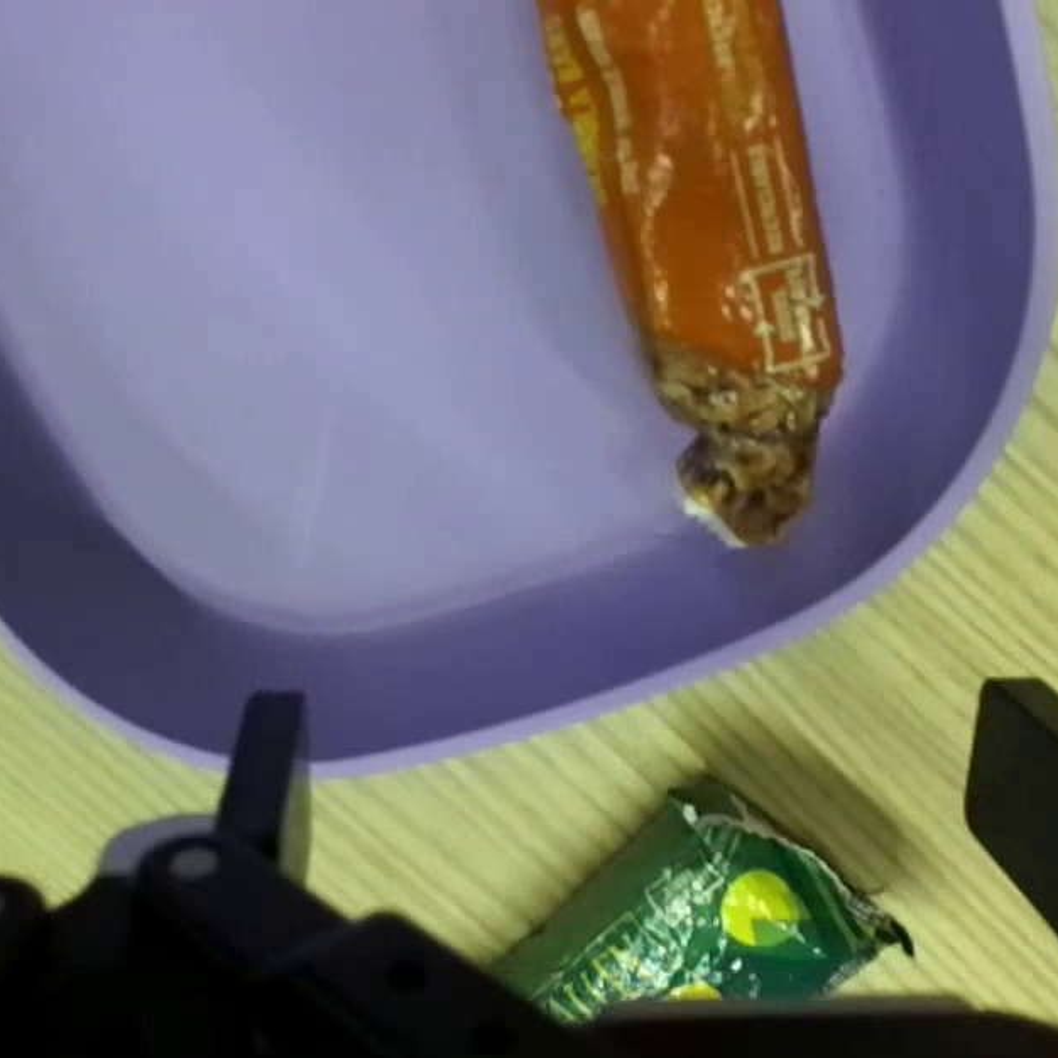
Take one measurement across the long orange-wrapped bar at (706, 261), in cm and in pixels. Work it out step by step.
Actual size ≈ 2.9 cm
Edges: (617, 278), (822, 241)
Apparent size = √((822 − 617)² + (278 − 241)²) = 208 px
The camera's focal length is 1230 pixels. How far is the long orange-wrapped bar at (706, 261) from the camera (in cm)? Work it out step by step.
Distance from the camera = focal length × actual size / apparent size = 1230 × 2.9 / 208 = 17.1 cm
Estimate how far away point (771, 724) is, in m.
0.23
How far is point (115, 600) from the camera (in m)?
0.23
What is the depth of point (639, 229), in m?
0.18
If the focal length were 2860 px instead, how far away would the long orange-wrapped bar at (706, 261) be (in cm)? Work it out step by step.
Distance from the camera = focal length × actual size / apparent size = 2860 × 2.9 / 208 = 39.9 cm
